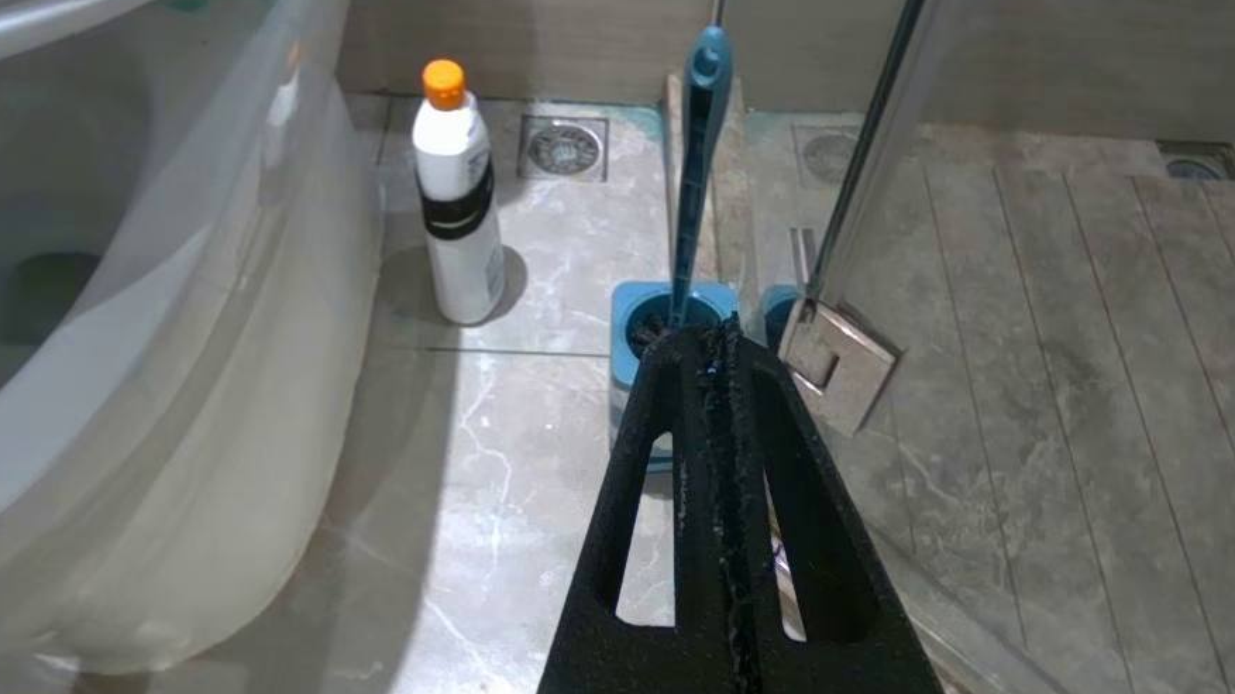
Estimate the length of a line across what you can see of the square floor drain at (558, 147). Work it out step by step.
True size: about 8.4 cm
Edge pixels: (521, 146), (604, 150)
Size in pixels = sqrt((604 - 521)^2 + (150 - 146)^2) = 83 px
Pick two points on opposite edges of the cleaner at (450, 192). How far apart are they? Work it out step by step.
True size: about 5.7 cm
Edge pixels: (422, 196), (493, 186)
Size in pixels = sqrt((493 - 422)^2 + (196 - 186)^2) = 72 px
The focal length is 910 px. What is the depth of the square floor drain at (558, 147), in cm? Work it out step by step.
Distance from the camera = focal length * true size / size in pixels = 910 * 8.4 / 83 = 92.1 cm
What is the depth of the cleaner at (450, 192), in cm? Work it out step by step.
Distance from the camera = focal length * true size / size in pixels = 910 * 5.7 / 72 = 72.0 cm
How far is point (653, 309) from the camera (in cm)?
66.0
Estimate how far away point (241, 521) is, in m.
0.604
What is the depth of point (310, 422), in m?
0.695
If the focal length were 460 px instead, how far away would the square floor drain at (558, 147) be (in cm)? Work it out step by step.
Distance from the camera = focal length * true size / size in pixels = 460 * 8.4 / 83 = 46.6 cm
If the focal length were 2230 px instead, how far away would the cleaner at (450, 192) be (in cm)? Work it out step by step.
Distance from the camera = focal length * true size / size in pixels = 2230 * 5.7 / 72 = 176.5 cm
